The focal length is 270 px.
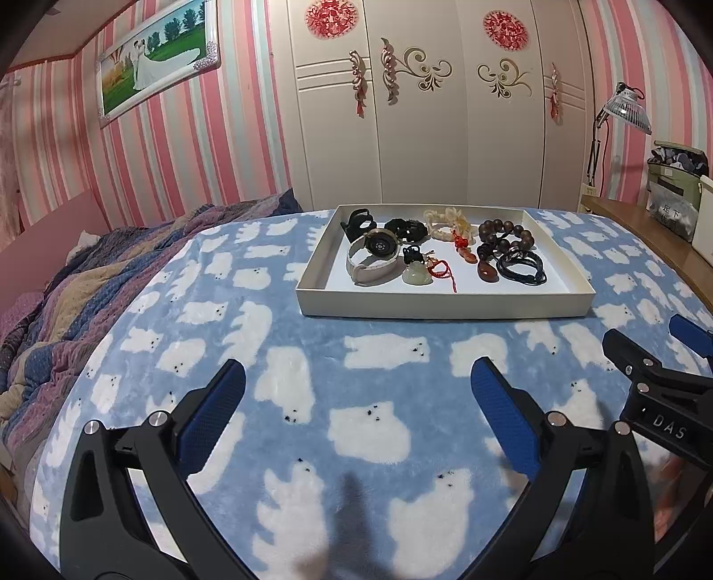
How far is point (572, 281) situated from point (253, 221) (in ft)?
1.84

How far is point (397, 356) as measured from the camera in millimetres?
232

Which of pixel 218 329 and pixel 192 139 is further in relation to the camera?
pixel 192 139

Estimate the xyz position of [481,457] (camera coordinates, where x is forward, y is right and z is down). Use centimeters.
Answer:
(14.6, 8.5, 11.8)

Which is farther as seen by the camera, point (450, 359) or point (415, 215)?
point (415, 215)

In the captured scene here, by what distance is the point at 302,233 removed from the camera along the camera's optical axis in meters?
0.45

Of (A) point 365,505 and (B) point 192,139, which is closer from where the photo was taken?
(A) point 365,505

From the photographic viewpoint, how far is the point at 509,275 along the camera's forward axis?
304 mm

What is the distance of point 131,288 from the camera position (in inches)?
30.88

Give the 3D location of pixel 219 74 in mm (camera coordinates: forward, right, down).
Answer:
(1260, -915, -1400)

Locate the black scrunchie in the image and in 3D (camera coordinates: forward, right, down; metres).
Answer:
[406,229], at (0.396, 0.073, -0.082)

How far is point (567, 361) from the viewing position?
0.638ft

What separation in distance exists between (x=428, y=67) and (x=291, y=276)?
1.08 meters

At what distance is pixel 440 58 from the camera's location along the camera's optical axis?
2.660 feet

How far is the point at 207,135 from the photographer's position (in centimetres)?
151.3

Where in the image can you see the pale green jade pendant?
(417, 275)

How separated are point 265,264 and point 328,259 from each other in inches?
3.60

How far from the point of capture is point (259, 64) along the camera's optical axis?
1.25 metres

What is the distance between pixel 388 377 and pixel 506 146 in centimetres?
123.2
